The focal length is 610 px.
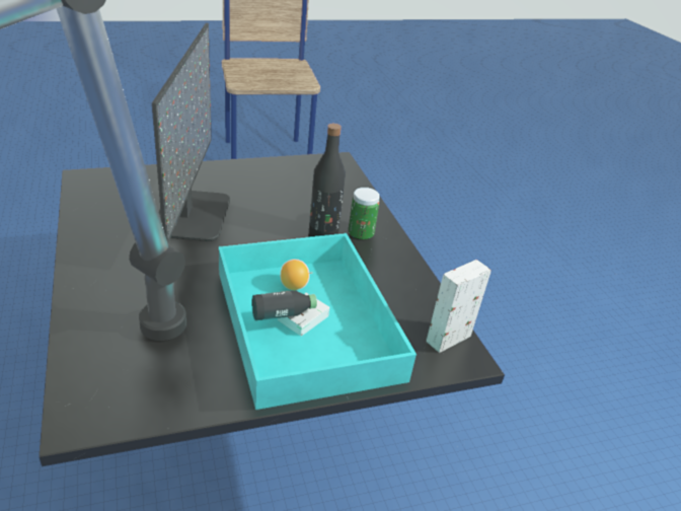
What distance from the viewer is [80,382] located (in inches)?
43.07

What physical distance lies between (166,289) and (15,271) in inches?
57.69

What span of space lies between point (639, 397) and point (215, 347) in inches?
62.08

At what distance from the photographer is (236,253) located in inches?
53.71

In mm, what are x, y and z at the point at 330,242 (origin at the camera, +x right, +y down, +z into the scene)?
(-23, -30, 1432)

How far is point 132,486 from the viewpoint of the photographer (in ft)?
5.37

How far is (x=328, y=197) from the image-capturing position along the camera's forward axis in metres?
1.44

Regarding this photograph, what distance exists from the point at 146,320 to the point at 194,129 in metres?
0.52

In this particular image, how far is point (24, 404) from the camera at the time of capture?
71.28 inches

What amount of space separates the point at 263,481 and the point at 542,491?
793 mm

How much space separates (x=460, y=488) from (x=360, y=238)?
78.3 centimetres

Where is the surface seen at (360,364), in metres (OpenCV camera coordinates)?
(0.035, 0.196, 1.107)

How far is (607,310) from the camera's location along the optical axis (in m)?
2.48

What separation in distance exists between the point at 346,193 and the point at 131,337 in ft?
2.53

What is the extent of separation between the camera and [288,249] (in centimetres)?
140.4

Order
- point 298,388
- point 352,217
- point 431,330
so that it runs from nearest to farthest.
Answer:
point 298,388, point 431,330, point 352,217

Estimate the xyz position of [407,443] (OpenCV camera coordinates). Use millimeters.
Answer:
(201, 565, 1854)

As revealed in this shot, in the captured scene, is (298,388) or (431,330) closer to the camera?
(298,388)

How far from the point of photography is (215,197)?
1.63 meters

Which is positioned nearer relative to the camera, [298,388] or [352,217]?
[298,388]

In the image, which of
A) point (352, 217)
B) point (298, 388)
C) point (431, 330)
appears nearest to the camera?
point (298, 388)

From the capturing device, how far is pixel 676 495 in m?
1.81
